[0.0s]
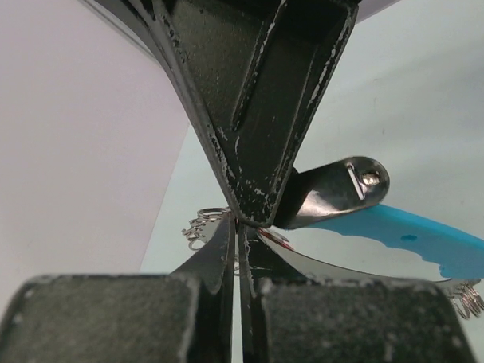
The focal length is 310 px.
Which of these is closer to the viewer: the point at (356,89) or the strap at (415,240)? That's the strap at (415,240).
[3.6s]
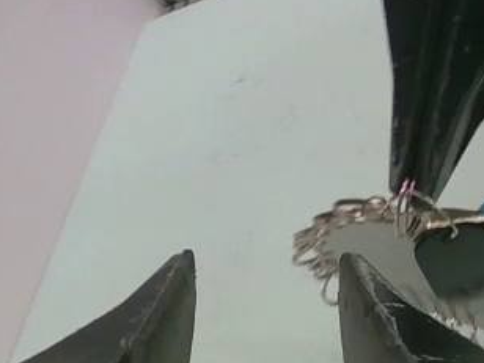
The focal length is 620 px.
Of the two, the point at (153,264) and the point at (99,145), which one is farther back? It would be the point at (99,145).
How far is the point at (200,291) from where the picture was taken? Estimated at 56.6 cm.
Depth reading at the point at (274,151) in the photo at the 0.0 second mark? 11.3 cm from the camera.
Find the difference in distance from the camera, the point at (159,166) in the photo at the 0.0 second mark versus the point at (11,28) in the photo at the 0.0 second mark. Something like 18.0 cm.
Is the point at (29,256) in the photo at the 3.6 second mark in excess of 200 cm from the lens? no
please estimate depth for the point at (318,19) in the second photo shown Around 66.5 cm.
